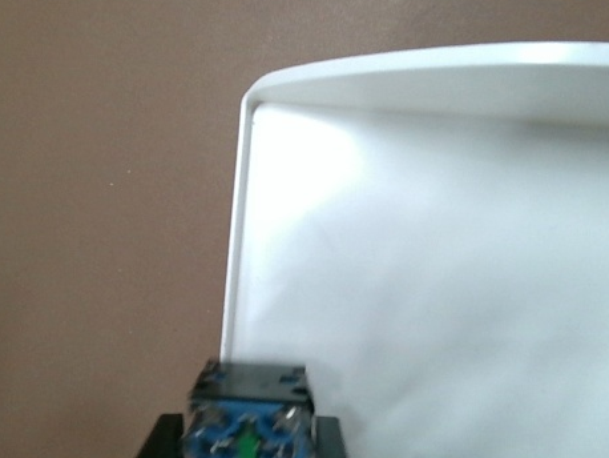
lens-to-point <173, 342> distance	10.4 inches
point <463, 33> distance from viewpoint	9.7 inches
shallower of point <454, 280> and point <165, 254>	point <454, 280>
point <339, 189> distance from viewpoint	7.0 inches
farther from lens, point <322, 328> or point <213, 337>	point <213, 337>
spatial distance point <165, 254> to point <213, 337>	1.9 inches
